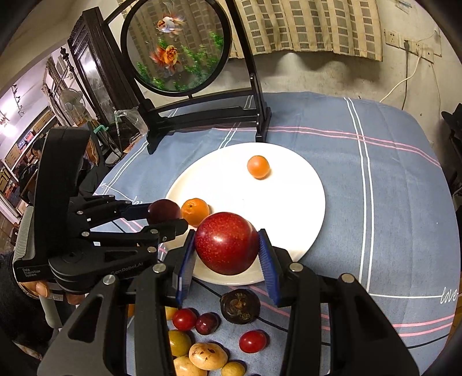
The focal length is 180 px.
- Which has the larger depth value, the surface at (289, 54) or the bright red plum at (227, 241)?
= surface at (289, 54)
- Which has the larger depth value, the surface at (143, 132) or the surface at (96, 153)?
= surface at (96, 153)
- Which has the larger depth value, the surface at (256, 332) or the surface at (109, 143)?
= surface at (109, 143)
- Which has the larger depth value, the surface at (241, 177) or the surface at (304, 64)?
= surface at (304, 64)
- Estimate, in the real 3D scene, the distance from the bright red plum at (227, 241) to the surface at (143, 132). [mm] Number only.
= 1213
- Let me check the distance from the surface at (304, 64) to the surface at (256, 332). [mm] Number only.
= 1050
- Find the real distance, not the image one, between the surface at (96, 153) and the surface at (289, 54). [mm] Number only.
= 1989
